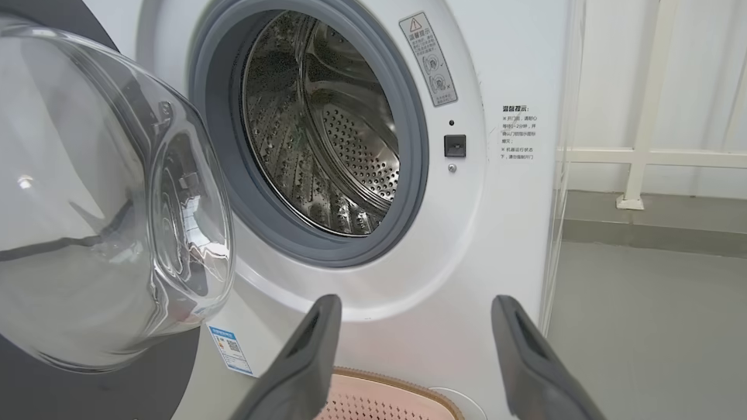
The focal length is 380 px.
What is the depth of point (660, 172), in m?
1.061
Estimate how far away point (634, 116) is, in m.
0.988
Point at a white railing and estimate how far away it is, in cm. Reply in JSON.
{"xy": [640, 156], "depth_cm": 94.9}
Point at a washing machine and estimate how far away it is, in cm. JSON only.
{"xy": [420, 156], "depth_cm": 38.7}
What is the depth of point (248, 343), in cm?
66.4
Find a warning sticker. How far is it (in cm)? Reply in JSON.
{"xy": [416, 26], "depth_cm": 33.2}
